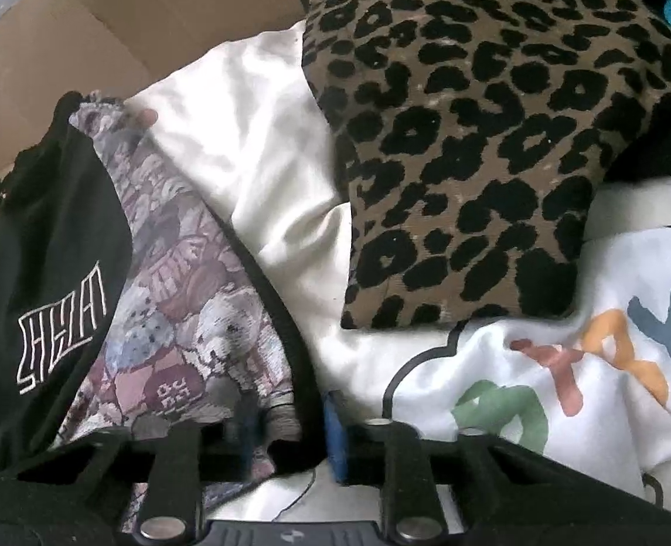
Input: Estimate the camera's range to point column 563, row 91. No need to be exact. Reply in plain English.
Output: It's roughly 166 mm from the lens.
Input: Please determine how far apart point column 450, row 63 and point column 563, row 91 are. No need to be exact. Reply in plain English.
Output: Approximately 55 mm.
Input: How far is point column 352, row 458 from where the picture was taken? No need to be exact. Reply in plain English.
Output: Around 89 mm.
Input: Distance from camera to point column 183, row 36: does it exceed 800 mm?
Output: no
